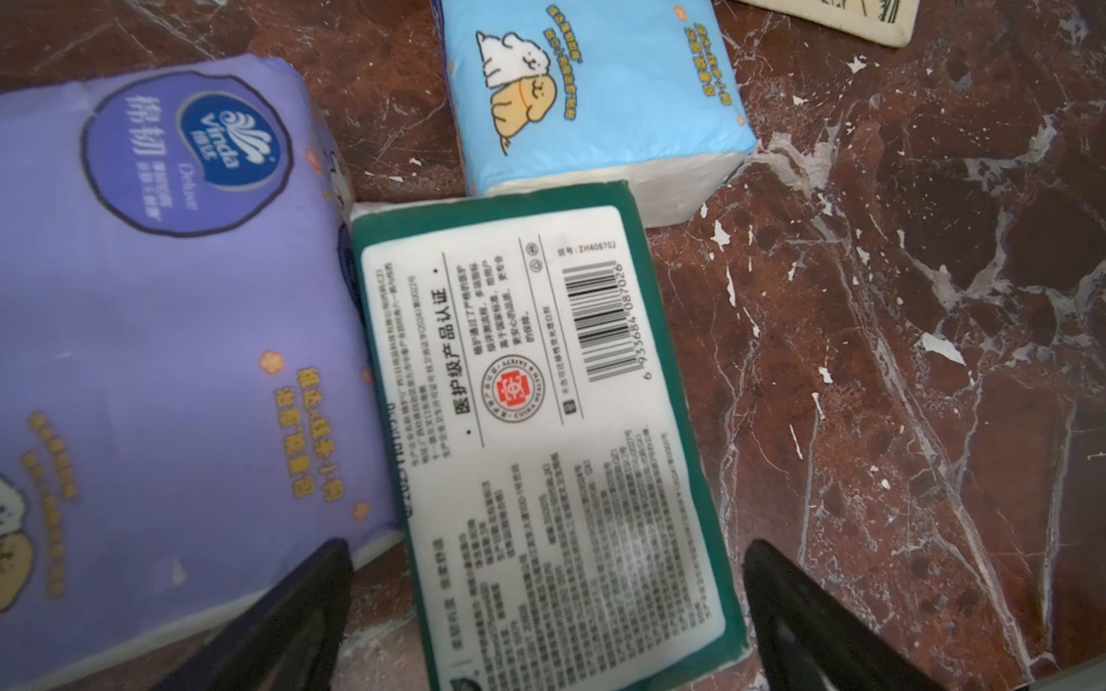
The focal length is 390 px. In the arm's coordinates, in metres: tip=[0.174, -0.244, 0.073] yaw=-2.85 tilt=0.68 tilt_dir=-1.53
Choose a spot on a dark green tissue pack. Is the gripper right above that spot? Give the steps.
Dark green tissue pack: at (539, 419)
Spot straight below the gripper: (547, 555)
Offset right in the picture ≈ -0.002 m
Offset up in the picture ≈ 0.033 m
Picture right, in the arm's axes = (cos(yaw), sin(yaw)) = (cos(-2.85), sin(-2.85)) = (-0.958, -0.287)
Picture up, in the arm's axes = (-sin(yaw), cos(yaw)) = (0.287, -0.958)
Move = offset right × picture right + offset up × picture up = -0.002 × (-0.958, -0.287) + 0.033 × (0.287, -0.958) = (0.011, -0.031) m
Goal = tip + move = (0.174, -0.244) + (0.011, -0.031) = (0.185, -0.275) m
Distance to move = √(0.011² + (-0.031)²) = 0.033 m
Lined up (within 0.02 m)? 0.033 ≥ 0.02, so no
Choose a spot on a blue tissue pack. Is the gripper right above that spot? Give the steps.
Blue tissue pack: at (592, 95)
Spot straight below the gripper: (547, 555)
Offset right in the picture ≈ 0.015 m
Offset up in the picture ≈ 0.126 m
Picture right, in the arm's axes = (cos(yaw), sin(yaw)) = (cos(-2.85), sin(-2.85)) = (-0.958, -0.287)
Picture up, in the arm's axes = (-sin(yaw), cos(yaw)) = (0.287, -0.958)
Move = offset right × picture right + offset up × picture up = 0.015 × (-0.958, -0.287) + 0.126 × (0.287, -0.958) = (0.022, -0.125) m
Goal = tip + move = (0.174, -0.244) + (0.022, -0.125) = (0.196, -0.369) m
Distance to move = √(0.022² + (-0.125)²) = 0.127 m
Lined up (within 0.02 m)? 0.127 ≥ 0.02, so no
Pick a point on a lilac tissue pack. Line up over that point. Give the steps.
Lilac tissue pack: at (179, 334)
Spot straight below the gripper: (547, 555)
Offset right in the picture ≈ -0.089 m
Offset up in the picture ≈ 0.052 m
Picture right, in the arm's axes = (cos(yaw), sin(yaw)) = (cos(-2.85), sin(-2.85)) = (-0.958, -0.287)
Picture up, in the arm's axes = (-sin(yaw), cos(yaw)) = (0.287, -0.958)
Move = offset right × picture right + offset up × picture up = -0.089 × (-0.958, -0.287) + 0.052 × (0.287, -0.958) = (0.100, -0.024) m
Goal = tip + move = (0.174, -0.244) + (0.100, -0.024) = (0.274, -0.268) m
Distance to move = √(0.100² + (-0.024)²) = 0.103 m
Lined up before moving (within 0.02 m)? 0.103 ≥ 0.02, so no
